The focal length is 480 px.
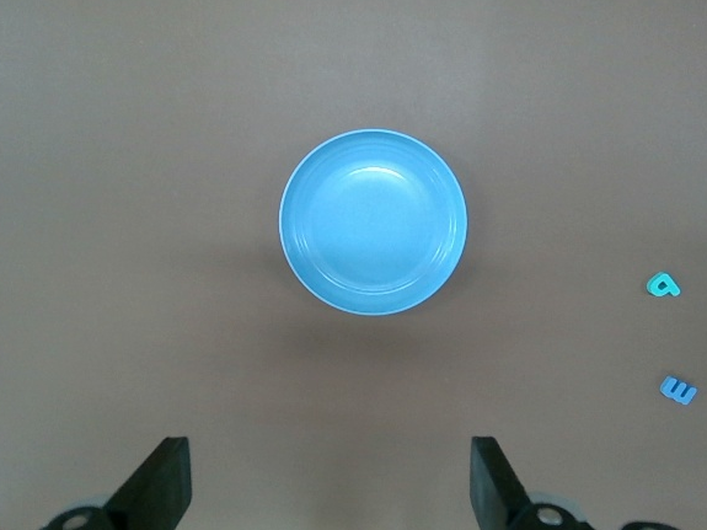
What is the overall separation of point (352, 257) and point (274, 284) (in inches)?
3.73

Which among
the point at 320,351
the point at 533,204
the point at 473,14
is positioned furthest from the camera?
the point at 320,351

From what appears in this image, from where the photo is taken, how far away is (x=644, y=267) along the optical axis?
1.714ft

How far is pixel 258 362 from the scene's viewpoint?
564mm

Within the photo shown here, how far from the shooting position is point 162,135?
1.681 feet

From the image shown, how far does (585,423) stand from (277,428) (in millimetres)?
374

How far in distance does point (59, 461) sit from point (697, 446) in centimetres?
79.3

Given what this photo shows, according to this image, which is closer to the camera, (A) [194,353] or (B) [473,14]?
(B) [473,14]

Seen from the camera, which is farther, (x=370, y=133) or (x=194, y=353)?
(x=194, y=353)

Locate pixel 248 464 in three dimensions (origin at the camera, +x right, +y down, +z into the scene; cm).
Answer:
(-13.1, 24.9, 59.4)

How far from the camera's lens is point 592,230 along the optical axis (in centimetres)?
51.6

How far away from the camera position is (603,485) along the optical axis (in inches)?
22.90

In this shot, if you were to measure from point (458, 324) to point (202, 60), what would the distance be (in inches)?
15.59

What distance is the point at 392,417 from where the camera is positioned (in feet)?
1.879

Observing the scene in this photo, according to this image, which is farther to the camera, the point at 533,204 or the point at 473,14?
the point at 533,204

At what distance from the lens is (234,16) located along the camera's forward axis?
0.484 m

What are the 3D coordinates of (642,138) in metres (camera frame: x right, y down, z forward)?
(0.304, -0.133, 0.493)

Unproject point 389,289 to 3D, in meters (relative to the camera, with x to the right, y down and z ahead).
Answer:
(0.040, 0.027, 0.528)

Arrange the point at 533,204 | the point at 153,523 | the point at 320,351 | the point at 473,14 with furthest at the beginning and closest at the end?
1. the point at 320,351
2. the point at 533,204
3. the point at 473,14
4. the point at 153,523

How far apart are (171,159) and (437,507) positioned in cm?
52.5

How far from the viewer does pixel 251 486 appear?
60.2cm

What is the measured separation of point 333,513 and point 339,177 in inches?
16.63

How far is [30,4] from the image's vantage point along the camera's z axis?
19.27 inches
